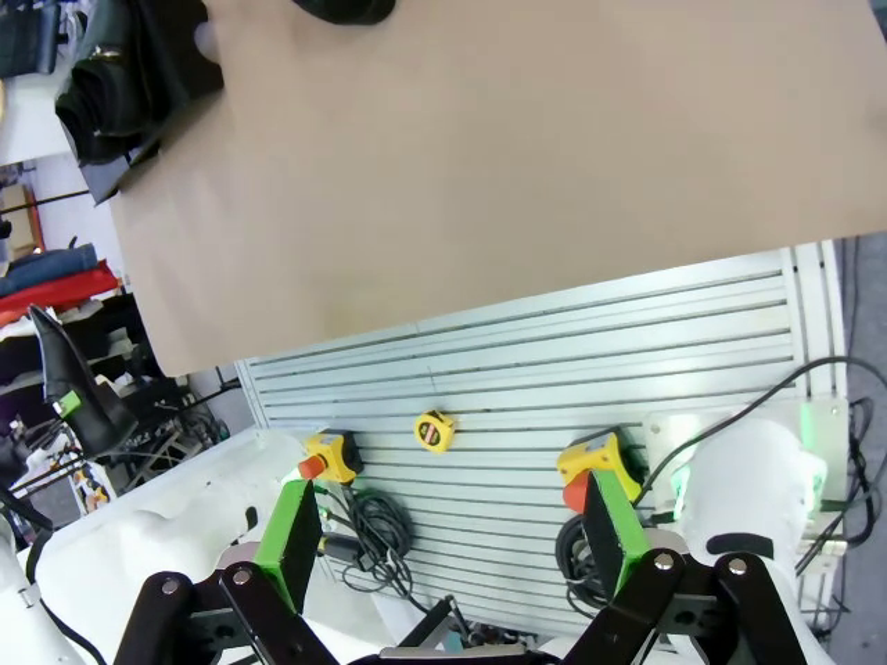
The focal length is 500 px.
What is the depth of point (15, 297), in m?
1.253
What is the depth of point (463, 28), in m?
0.378
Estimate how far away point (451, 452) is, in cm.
74.6
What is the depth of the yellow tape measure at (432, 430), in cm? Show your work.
Physical size ≈ 6.0 cm
Endpoints: (416, 422), (452, 440)
Size in pixels = √((452 - 416)² + (440 - 422)²) = 40 px
Distance from the camera = focal length × physical size / size in pixels = 500 × 6.0 / 40 = 75.0 cm
